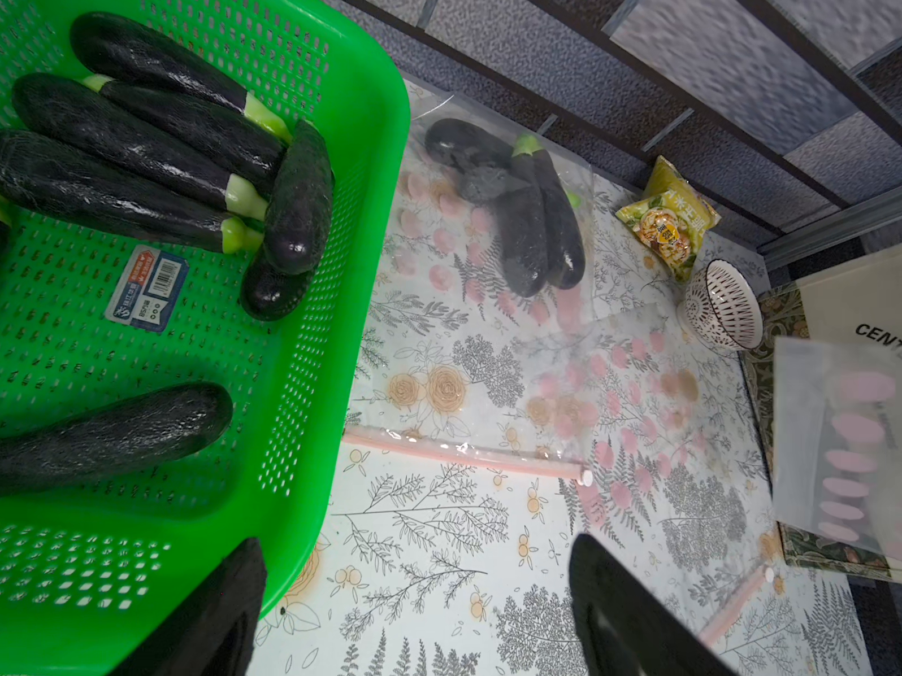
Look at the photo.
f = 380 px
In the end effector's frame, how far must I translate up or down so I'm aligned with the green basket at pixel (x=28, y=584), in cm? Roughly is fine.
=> 7 centimetres down
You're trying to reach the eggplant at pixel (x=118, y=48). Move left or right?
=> Left
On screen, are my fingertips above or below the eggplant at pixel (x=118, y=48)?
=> Below
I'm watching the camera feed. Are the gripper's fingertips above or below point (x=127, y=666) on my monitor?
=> Above
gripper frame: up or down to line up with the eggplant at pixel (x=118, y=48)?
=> Up
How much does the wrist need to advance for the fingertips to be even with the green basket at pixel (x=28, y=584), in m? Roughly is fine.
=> 0.04 metres
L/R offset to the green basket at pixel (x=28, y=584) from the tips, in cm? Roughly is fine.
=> 16 centimetres to the left
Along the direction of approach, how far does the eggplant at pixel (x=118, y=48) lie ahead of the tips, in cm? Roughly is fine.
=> 25 centimetres
